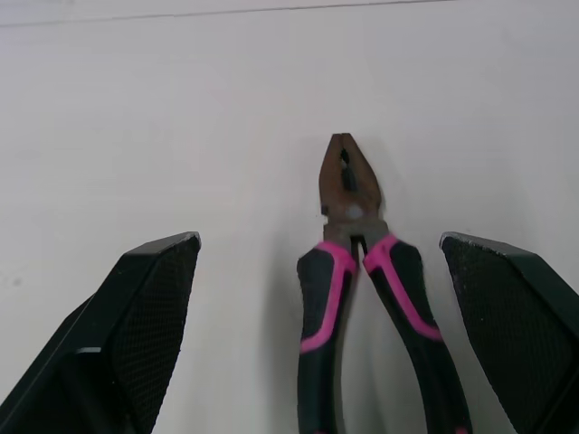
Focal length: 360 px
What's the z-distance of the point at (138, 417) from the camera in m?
0.064
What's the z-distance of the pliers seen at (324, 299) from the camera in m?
0.133
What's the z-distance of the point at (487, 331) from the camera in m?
0.078
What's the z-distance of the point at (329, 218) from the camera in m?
0.158
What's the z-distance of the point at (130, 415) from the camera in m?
0.062
